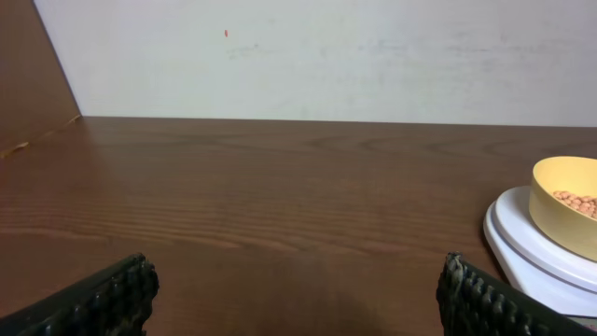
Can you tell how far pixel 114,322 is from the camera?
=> 3 inches
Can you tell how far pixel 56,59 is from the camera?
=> 23 inches
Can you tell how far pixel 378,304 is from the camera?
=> 10 inches
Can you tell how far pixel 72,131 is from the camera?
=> 23 inches
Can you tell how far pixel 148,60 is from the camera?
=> 23 inches
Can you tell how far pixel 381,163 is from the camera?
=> 18 inches
